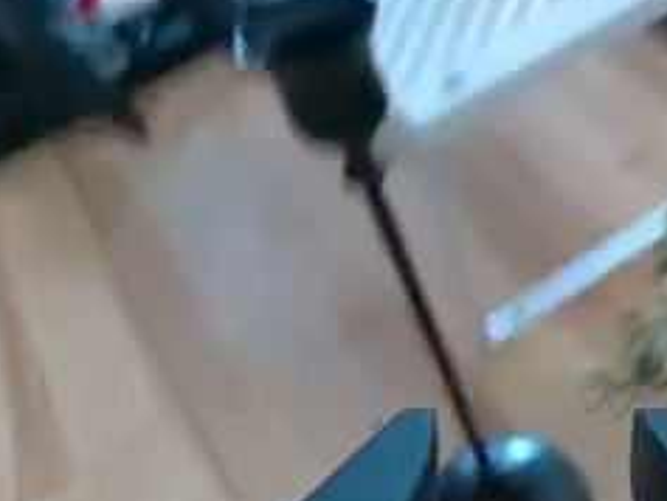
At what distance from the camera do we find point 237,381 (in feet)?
1.485

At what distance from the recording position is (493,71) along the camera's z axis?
12.83 inches

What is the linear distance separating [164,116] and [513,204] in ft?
0.866

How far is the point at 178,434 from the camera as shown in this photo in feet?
1.448

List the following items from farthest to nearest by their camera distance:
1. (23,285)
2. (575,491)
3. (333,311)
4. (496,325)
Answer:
(23,285) > (333,311) > (496,325) > (575,491)

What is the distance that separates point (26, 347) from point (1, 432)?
5.3 centimetres

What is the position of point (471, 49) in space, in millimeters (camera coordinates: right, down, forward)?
(52, -74, 339)

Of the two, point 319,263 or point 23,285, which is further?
point 23,285

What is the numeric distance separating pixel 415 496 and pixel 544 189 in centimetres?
40.9

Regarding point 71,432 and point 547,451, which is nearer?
point 547,451

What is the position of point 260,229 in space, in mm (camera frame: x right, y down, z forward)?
(-38, -11, 522)

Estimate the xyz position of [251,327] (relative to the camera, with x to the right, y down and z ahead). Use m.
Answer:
(-0.039, 0.039, 0.474)

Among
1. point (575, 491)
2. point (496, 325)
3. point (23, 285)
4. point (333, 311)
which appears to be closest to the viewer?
point (575, 491)

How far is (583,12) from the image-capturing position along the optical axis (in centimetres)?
33.4

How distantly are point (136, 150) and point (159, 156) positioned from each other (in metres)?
0.019

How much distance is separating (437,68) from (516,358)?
142 millimetres

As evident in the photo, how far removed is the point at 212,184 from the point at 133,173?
6.1cm

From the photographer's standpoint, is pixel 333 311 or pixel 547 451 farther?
pixel 333 311

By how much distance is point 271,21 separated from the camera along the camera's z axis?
0.208 meters

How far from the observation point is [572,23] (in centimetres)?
33.1

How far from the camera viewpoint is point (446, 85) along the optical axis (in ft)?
1.079

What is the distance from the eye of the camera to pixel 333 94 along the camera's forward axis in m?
0.204

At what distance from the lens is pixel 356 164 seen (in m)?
0.220
